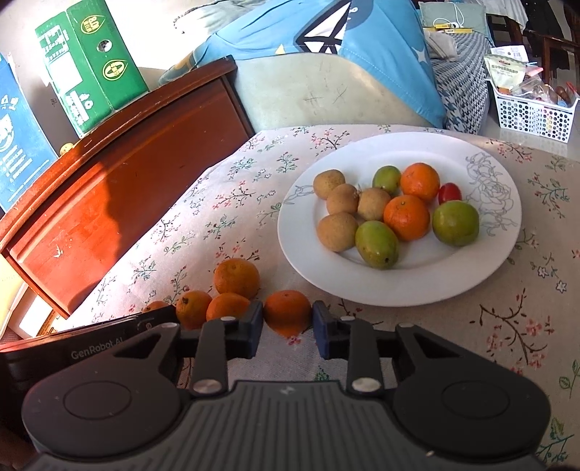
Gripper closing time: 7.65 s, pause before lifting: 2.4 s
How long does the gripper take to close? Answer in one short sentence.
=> The gripper takes 7.65 s to close.
Let me know the depth of pixel <291, 134>.
=> 38.3 cm
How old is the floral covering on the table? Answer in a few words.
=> Can't tell from the photo.
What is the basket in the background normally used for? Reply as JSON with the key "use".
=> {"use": "holding and storing small items"}
Depth of the white round plate at <482, 268> from the viewer?
=> 12.8 cm
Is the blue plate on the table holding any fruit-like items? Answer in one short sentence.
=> The plate holding the fruit-like items is white, not blue.
